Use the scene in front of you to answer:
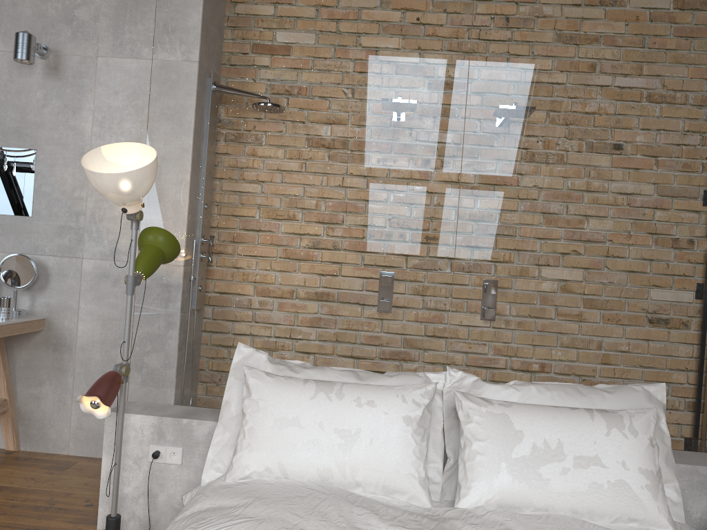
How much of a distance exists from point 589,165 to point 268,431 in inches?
68.0

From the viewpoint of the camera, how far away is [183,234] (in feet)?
8.98

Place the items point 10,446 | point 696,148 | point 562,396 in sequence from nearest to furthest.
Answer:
1. point 562,396
2. point 696,148
3. point 10,446

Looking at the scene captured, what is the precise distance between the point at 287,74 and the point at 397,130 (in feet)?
1.80

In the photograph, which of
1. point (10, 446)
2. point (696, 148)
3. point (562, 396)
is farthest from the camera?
point (10, 446)

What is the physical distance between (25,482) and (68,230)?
1.33 metres

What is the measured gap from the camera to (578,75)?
2632mm

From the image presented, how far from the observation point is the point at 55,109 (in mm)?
3427

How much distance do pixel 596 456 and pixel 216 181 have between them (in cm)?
187

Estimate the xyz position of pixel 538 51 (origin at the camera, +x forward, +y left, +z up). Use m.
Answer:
(2.64, -0.80, 0.92)

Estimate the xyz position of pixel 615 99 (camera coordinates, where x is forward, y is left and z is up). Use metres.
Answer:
(2.62, -1.12, 0.71)

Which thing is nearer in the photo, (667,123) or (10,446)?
(667,123)

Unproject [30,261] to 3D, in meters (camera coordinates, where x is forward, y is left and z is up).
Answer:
(3.33, 1.76, 0.02)

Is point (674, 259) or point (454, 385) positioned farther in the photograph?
point (674, 259)

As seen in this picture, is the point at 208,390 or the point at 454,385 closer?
the point at 454,385

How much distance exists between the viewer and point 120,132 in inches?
134

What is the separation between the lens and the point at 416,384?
223 cm

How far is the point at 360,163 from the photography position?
8.83 feet

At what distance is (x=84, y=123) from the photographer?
342 centimetres

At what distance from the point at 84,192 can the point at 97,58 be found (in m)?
0.75

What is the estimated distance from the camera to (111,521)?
7.76 ft

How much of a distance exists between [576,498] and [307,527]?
888 mm

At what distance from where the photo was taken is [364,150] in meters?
2.69
